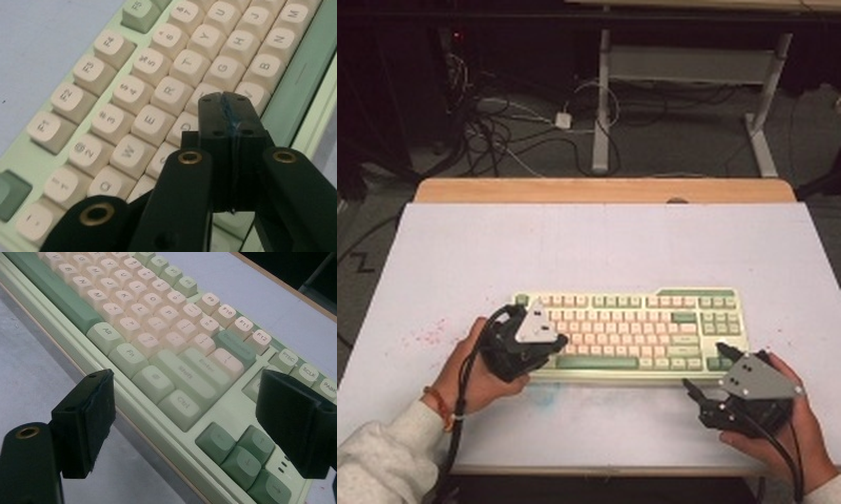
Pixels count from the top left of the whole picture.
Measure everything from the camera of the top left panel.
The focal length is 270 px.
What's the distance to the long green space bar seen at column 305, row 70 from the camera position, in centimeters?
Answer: Close to 13 centimeters.
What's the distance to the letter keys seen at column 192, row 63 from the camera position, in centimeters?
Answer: Close to 15 centimeters.
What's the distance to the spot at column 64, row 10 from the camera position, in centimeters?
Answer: Close to 25 centimeters.
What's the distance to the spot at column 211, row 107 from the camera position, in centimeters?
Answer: Close to 10 centimeters.
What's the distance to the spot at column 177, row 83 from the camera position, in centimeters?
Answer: Close to 14 centimeters.
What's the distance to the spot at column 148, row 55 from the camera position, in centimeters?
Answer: Close to 15 centimeters.
